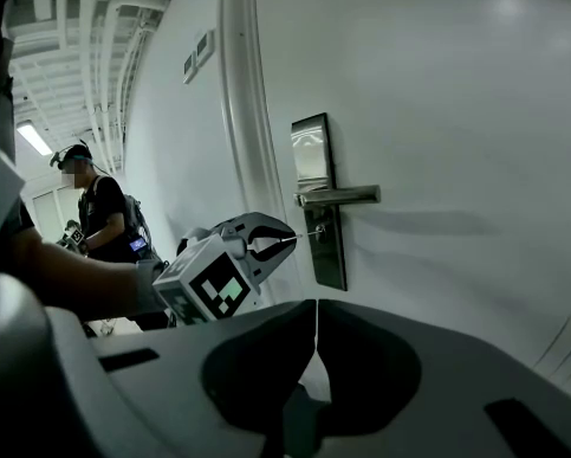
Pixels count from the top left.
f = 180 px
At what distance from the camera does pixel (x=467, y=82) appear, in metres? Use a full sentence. In this image, the depth of pixel (x=467, y=82) is roughly 0.099m.
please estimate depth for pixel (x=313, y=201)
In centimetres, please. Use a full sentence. The camera sees pixel (x=313, y=201) at a depth of 24.1cm.
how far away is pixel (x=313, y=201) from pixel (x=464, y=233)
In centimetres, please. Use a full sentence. Between pixel (x=464, y=233) and pixel (x=313, y=201), the distance is 21.5cm.
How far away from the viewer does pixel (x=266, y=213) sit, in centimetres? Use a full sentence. The range from the camera to pixel (x=266, y=213) is 41.0cm.
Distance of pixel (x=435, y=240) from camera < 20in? yes
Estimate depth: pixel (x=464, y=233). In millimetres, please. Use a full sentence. The range from the camera to pixel (x=464, y=233) is 167mm.
